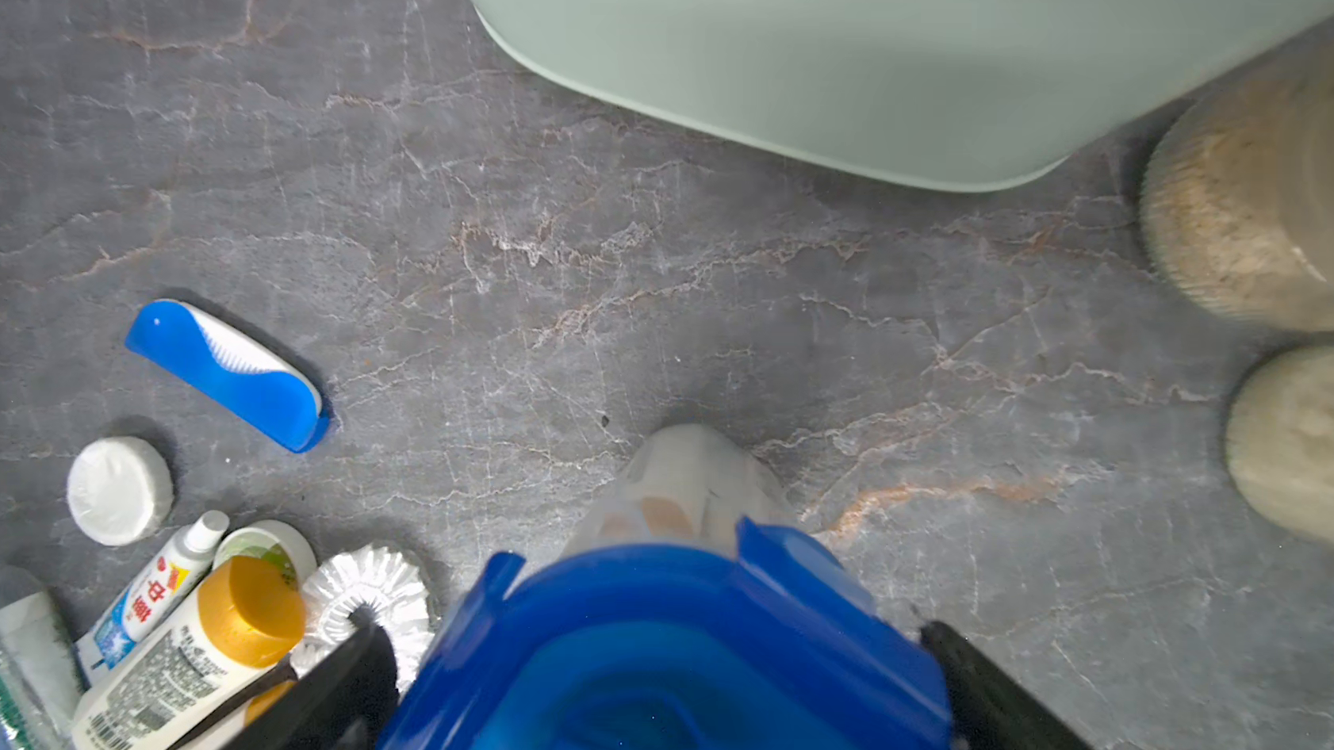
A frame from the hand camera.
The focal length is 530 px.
Measured end to end, the blue case at <178, 337> is approximately 0.099 meters.
The breadth of the blue case at <178, 337> is about 0.030 meters.
The longest visible dimension of the tan cap at <251, 611> is 0.041 meters.
The depth of the blue case at <178, 337> is 0.235 meters.
Measured point to point, the blue case at <178, 337> and the tan cap at <251, 611> are 0.117 meters apart.
